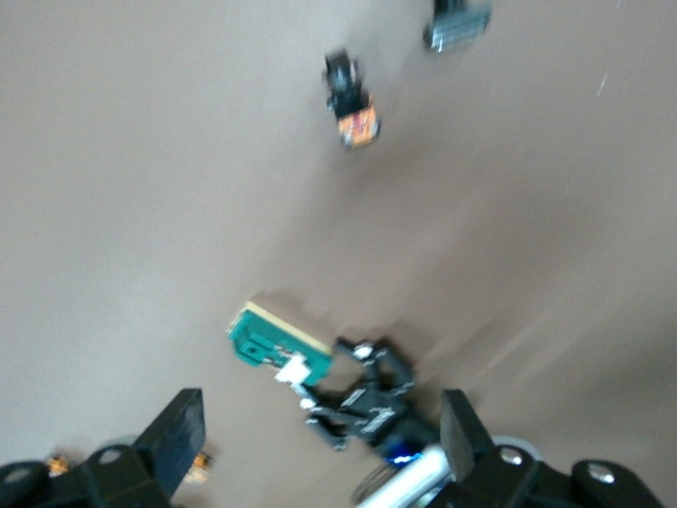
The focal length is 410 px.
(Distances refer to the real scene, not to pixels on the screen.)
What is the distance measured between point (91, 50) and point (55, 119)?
0.252 feet

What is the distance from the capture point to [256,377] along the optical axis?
52.0cm

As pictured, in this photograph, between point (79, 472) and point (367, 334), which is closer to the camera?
point (79, 472)

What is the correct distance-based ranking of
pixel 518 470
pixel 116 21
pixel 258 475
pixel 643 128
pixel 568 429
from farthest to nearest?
1. pixel 258 475
2. pixel 568 429
3. pixel 643 128
4. pixel 116 21
5. pixel 518 470

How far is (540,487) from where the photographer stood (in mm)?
98

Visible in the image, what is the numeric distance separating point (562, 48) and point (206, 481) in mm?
703

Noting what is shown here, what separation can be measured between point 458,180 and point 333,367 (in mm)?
270

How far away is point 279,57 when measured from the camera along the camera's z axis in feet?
1.180

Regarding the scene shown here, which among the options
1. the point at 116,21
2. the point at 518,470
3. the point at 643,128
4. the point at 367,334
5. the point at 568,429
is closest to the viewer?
the point at 518,470

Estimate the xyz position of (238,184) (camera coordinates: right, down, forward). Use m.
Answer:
(-0.103, -0.071, 0.411)

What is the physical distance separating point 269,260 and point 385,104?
20.1 centimetres

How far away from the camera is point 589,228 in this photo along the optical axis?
423 millimetres

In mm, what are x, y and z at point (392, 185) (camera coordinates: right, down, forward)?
(51, -70, 408)

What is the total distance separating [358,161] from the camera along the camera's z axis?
15.67 inches

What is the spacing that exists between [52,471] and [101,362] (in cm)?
22.7

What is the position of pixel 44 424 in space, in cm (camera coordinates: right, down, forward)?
(-41.4, 23.6, 56.6)

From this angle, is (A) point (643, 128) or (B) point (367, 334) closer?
(A) point (643, 128)

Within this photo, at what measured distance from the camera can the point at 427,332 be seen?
48.4 cm

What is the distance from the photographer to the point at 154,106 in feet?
1.245

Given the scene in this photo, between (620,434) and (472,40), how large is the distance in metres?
0.544

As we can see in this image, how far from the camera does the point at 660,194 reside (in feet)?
1.332

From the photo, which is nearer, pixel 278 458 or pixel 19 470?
pixel 19 470

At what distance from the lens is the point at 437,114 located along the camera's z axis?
1.240 ft
